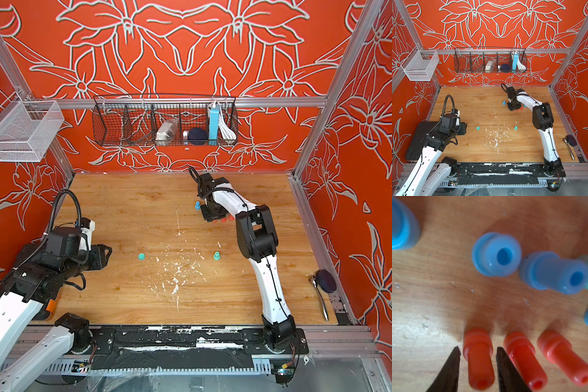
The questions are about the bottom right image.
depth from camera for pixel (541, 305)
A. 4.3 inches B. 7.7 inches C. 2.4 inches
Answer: A. 4.3 inches
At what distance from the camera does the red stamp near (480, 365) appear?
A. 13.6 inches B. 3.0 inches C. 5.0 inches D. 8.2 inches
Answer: B. 3.0 inches
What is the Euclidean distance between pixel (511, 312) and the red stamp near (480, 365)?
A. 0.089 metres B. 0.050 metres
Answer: B. 0.050 metres
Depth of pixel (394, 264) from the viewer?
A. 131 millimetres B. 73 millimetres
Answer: B. 73 millimetres
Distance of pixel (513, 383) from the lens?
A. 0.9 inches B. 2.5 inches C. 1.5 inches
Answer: B. 2.5 inches
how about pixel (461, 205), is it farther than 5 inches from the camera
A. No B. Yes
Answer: A. No
